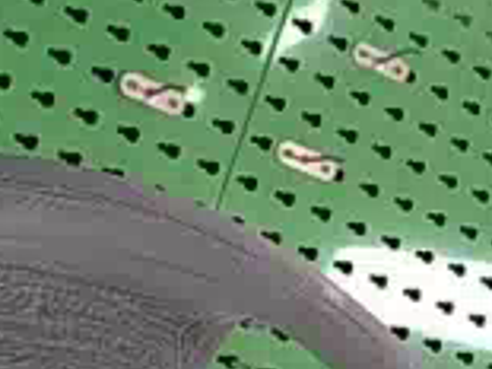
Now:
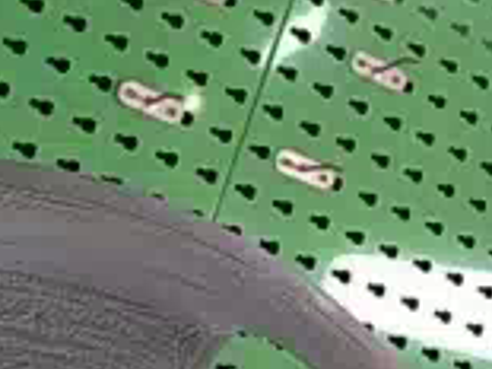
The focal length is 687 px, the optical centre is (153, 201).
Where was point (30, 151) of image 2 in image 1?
[31, 143]
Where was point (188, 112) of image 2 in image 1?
[190, 104]
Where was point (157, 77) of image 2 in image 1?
[158, 69]
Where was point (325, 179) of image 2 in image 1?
[327, 170]
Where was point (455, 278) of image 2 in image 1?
[457, 269]
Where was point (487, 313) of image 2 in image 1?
[489, 304]
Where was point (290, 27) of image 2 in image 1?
[292, 17]
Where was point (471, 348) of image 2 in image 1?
[473, 339]
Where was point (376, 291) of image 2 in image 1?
[378, 282]
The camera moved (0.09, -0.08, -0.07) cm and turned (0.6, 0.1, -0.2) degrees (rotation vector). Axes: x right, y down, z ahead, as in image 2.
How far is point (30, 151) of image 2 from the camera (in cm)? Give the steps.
Same point in image 1: (31, 143)
Lens distortion: small
Corrected for the turn = (31, 143) rotated by (-0.6, -0.1, 0.2) degrees = (30, 150)
Shift in y = 150 − 151 = -1 px, too small to triangulate
Depth by eye ≈ 73.7 cm
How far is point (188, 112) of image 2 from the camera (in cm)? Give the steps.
Same point in image 1: (190, 104)
Lens distortion: small
Corrected for the turn = (190, 104) rotated by (-0.6, -0.1, 0.2) degrees = (189, 111)
Shift in x = 189 − 188 = 1 px, too small to triangulate
Depth by eye ≈ 77.3 cm
